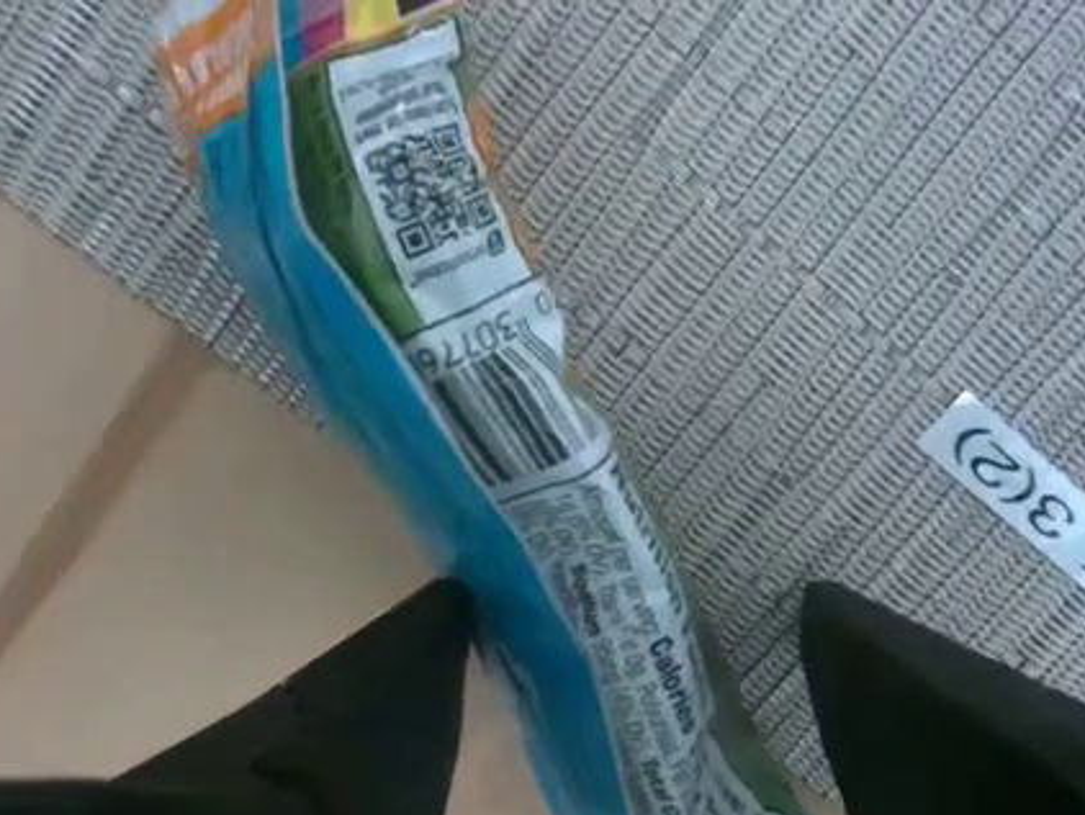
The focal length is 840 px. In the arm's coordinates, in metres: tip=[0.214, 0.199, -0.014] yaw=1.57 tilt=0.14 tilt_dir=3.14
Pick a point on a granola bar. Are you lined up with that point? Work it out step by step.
Granola bar: pixel (554, 525)
Where the gripper would land: (639, 609)
Offset right in the image: about -0.011 m
Offset up in the image: about 0.017 m
Image right, in the arm's axes = (cos(yaw), sin(yaw)) = (cos(1.57), sin(1.57)) = (0.001, 1.000)
Image up, in the arm's axes = (-sin(yaw), cos(yaw)) = (-1.000, 0.001)
Move = offset right * image right + offset up * image up = -0.011 * (0.001, 1.000) + 0.017 * (-1.000, 0.001) = (-0.017, -0.011) m
New position = tip + move = (0.214, 0.199) + (-0.017, -0.011) = (0.197, 0.188) m
Length of the move = sqrt((-0.017)^2 + (-0.011)^2) = 0.02025 m
Lined up (within 0.02 m)? 0.02025 >= 0.02, so no
